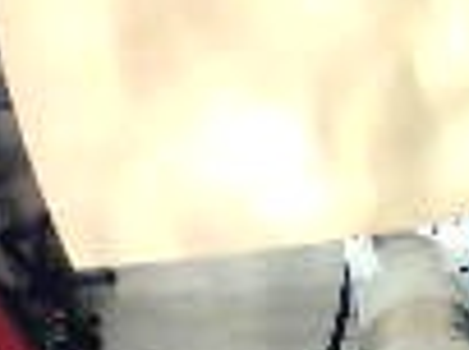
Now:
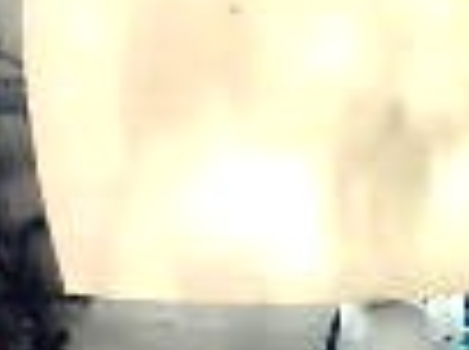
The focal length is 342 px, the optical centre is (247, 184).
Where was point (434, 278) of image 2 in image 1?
[437, 202]
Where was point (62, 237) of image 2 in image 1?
[59, 209]
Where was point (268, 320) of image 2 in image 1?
[294, 276]
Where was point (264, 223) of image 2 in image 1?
[252, 165]
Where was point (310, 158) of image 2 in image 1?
[289, 89]
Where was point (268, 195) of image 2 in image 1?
[252, 135]
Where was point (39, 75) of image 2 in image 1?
[14, 57]
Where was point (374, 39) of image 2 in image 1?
out of view
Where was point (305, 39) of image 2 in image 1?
out of view
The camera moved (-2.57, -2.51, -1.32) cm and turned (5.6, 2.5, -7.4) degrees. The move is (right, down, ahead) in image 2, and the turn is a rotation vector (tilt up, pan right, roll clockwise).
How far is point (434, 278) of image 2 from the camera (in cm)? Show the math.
In image 1: (437, 202)
Lens distortion: too large to triangulate
Estimated depth ≈ 29.6 cm
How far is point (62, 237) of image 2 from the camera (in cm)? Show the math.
In image 1: (59, 209)
Lens distortion: too large to triangulate
Estimated depth ≈ 42.9 cm
